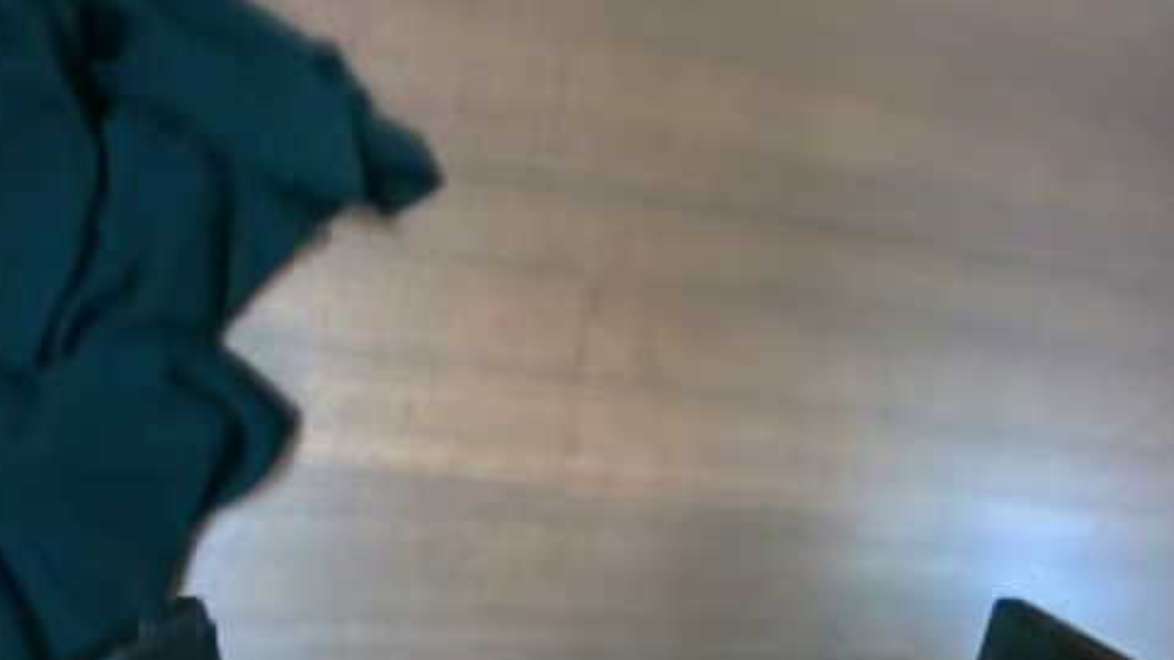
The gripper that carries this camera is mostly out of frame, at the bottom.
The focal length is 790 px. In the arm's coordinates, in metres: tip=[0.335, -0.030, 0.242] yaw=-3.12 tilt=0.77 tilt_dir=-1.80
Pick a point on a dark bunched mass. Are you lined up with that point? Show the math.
Dark bunched mass: at (25, 285)
Going straight down, the gripper lands at: (463, 599)
Error right in the picture ≈ -0.178 m
Error up in the picture ≈ 0.117 m
Picture right, in the arm's axes = (cos(yaw), sin(yaw)) = (cos(-3.12), sin(-3.12)) = (-1.000, -0.022)
Picture up, in the arm's axes = (-sin(yaw), cos(yaw)) = (0.022, -1.000)
Move = error right × picture right + error up × picture up = -0.178 × (-1.000, -0.022) + 0.117 × (0.022, -1.000) = (0.181, -0.113) m
New position = tip + move = (0.335, -0.030) + (0.181, -0.113) = (0.516, -0.143) m
Length of the move = √(0.181² + (-0.113)²) = 0.213 m
Lined up (within 0.02 m)? 0.213 ≥ 0.02, so no
